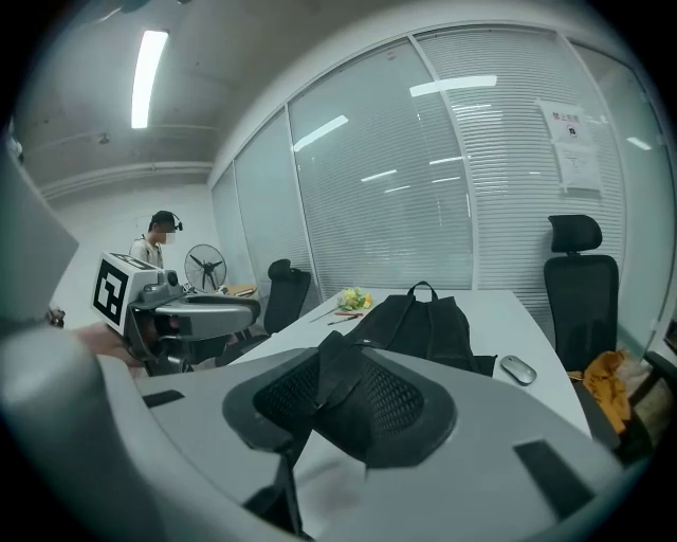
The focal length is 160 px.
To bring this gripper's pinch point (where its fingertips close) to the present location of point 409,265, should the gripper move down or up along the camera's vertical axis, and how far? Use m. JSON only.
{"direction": "up", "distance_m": 0.074}

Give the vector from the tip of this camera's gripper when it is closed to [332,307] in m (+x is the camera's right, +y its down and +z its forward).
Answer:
(-0.028, 0.155, 0.739)

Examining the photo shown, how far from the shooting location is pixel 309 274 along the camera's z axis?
44.73 inches

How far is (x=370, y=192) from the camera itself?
888 millimetres

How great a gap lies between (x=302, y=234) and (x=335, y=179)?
506mm

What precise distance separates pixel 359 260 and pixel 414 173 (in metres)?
0.620

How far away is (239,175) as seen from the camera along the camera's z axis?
63.29 inches

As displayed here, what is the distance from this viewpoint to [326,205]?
1076 millimetres

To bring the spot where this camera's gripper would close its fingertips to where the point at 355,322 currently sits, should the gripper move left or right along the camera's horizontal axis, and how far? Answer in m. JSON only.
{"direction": "right", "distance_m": 0.079}

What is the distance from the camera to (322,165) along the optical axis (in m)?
1.005

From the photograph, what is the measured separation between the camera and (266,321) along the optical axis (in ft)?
4.194

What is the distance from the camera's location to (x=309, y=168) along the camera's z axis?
106.6 cm

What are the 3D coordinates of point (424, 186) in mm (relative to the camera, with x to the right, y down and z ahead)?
(446, -428, 724)

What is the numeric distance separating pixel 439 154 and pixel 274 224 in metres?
1.383

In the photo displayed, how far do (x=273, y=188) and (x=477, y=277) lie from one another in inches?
65.36

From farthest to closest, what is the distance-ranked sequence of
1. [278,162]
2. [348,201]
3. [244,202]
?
[244,202] > [278,162] > [348,201]

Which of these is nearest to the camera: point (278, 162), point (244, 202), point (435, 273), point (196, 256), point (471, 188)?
point (471, 188)

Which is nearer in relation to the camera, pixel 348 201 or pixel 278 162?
pixel 348 201

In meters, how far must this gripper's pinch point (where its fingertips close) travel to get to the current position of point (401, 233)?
0.873

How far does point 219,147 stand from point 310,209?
90.33 inches

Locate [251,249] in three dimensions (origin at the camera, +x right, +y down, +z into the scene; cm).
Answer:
(-106.1, -23.6, 178.1)

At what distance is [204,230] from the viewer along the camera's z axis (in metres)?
2.270

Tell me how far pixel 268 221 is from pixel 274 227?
0.119 meters

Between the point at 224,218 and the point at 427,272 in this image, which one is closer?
the point at 427,272

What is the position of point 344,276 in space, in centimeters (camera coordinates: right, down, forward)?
(3.7, 5.8, 115.5)

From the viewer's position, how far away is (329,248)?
1160 millimetres

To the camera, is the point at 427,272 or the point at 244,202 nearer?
the point at 427,272
